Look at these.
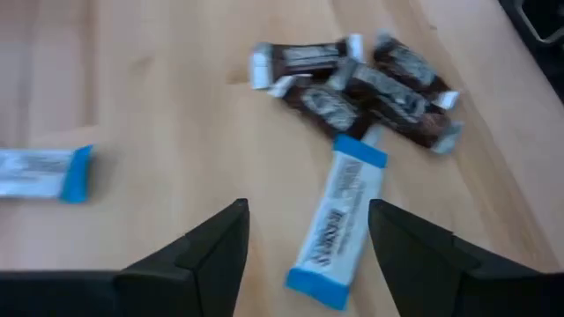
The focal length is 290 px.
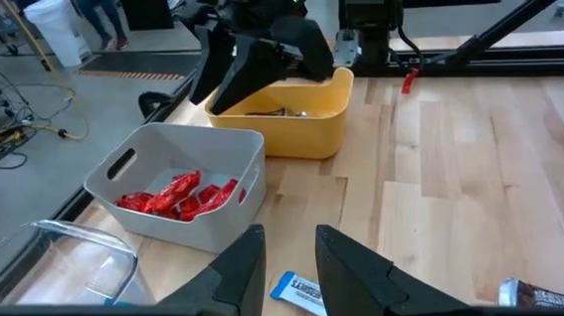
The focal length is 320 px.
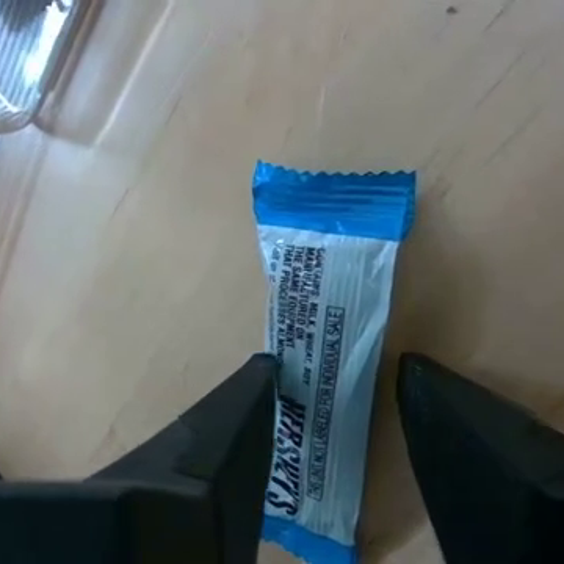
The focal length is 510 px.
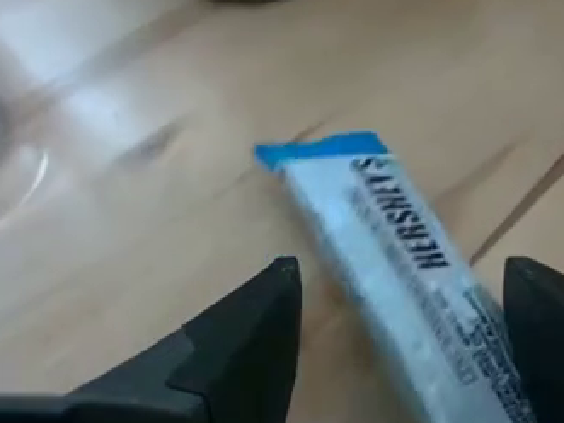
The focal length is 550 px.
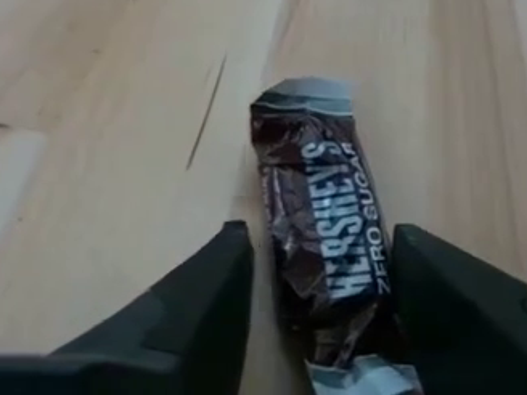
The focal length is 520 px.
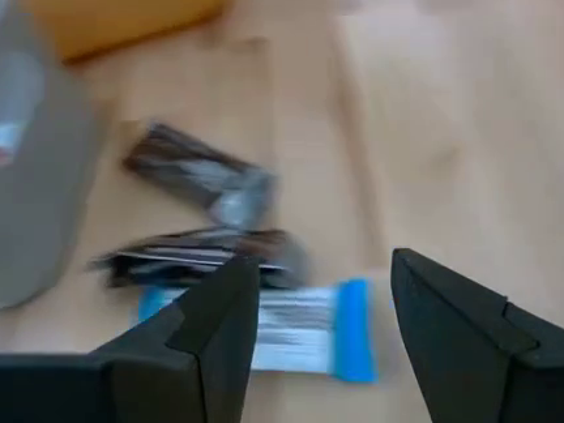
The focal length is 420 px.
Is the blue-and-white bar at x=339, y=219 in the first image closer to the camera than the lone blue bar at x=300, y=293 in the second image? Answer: yes
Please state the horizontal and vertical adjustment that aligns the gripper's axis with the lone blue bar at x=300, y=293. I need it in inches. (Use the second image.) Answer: 1.1 inches to the right / 5.9 inches down
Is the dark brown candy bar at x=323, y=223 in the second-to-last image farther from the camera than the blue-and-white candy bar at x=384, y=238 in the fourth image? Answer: no
